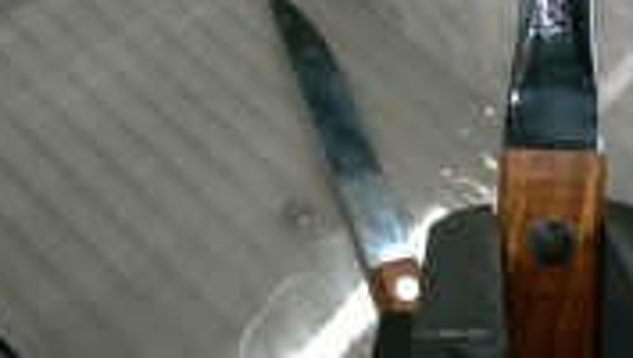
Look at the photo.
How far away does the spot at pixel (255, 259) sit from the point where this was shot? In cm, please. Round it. 22
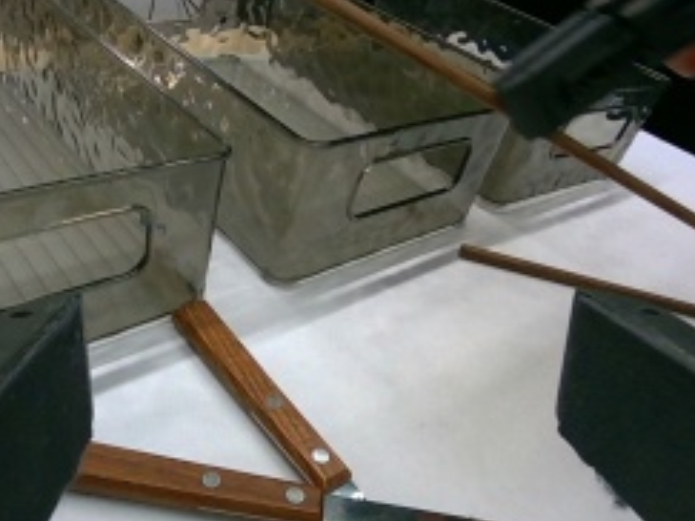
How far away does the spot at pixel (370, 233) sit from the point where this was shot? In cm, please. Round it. 32
